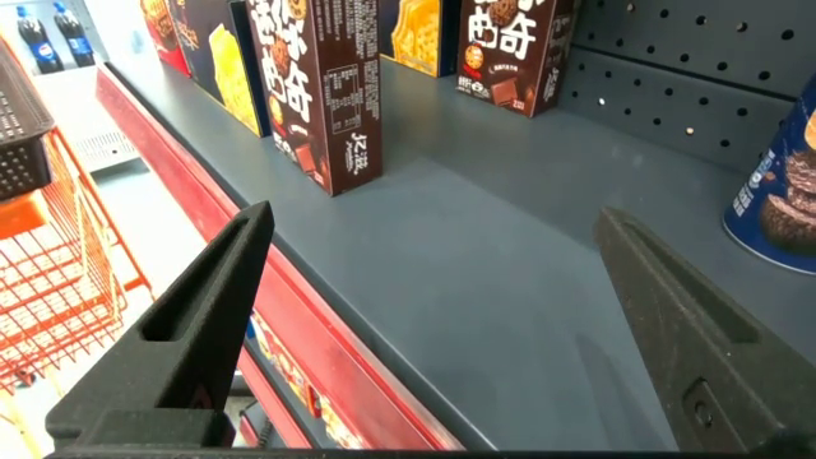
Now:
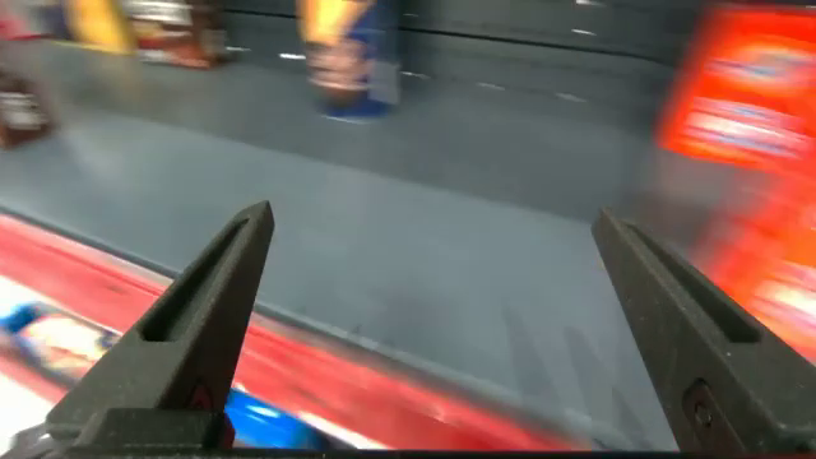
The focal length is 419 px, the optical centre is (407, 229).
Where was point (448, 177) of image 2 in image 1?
out of view
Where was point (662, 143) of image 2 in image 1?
out of view
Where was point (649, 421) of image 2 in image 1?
out of view
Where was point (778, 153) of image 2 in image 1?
out of view
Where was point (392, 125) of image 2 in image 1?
out of view
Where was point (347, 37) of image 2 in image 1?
out of view
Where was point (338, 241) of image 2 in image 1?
out of view
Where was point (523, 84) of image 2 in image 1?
out of view
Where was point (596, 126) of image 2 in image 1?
out of view
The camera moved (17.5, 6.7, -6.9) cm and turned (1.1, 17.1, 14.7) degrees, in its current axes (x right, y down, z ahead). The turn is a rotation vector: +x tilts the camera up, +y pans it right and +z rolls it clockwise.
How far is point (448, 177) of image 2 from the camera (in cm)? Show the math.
In image 1: out of view, so can't triangulate
Depth by eye ≈ 29.7 cm
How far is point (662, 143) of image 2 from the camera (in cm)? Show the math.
In image 1: out of view, so can't triangulate
Depth by eye ≈ 34.1 cm
